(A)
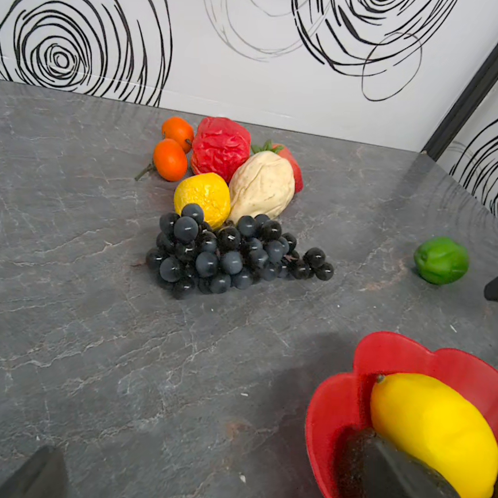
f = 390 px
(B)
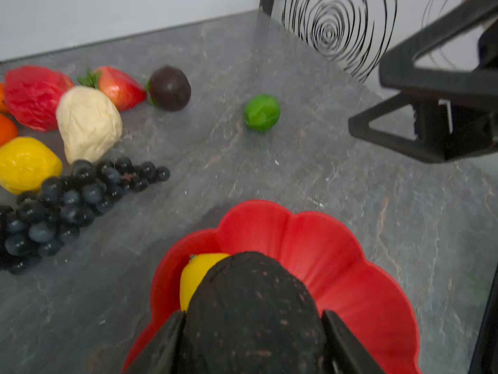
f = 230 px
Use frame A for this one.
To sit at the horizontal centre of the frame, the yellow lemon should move left.
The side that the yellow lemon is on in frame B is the left.
